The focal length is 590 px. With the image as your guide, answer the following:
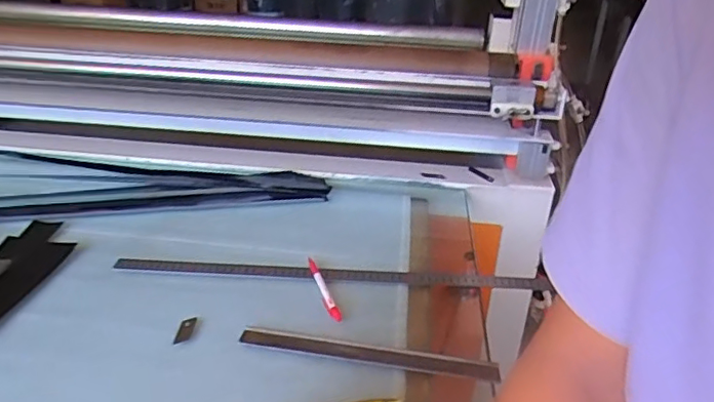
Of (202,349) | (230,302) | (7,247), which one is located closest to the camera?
(202,349)

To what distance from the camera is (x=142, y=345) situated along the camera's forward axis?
2.180 ft

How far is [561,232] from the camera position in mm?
332

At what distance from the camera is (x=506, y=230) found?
1096mm

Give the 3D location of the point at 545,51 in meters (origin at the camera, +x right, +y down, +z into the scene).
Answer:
(0.352, -0.279, 1.098)

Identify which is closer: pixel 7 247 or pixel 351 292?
pixel 351 292

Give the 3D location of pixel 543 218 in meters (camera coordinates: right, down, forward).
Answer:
(0.347, 0.033, 1.095)

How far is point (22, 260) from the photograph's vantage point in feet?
2.64

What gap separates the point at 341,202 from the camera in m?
1.03

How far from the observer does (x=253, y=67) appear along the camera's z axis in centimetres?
106.2

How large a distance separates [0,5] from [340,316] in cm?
170.3

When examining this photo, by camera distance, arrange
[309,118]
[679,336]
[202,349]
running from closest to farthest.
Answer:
1. [679,336]
2. [202,349]
3. [309,118]

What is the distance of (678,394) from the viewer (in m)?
0.25

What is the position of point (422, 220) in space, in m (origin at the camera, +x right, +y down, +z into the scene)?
(0.120, 0.037, 1.081)

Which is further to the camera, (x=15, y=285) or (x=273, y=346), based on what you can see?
(x=15, y=285)

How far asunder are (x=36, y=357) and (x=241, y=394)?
23.9cm

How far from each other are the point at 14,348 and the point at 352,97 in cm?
65.4

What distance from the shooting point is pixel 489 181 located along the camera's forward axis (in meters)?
1.10

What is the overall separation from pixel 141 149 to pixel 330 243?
436mm

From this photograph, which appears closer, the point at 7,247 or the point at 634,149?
the point at 634,149

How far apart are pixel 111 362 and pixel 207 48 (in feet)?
2.17

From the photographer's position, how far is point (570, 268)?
322 millimetres

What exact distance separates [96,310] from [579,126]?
887 millimetres
